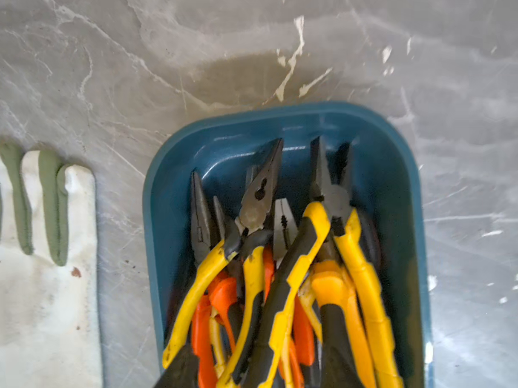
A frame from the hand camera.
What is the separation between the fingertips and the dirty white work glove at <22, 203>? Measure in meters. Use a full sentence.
The separation between the fingertips and the dirty white work glove at <22, 203> measures 0.26 m.
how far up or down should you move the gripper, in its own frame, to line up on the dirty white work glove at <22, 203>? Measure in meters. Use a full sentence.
The gripper's vertical error to the dirty white work glove at <22, 203>, expressed in its own frame, is 0.03 m down.
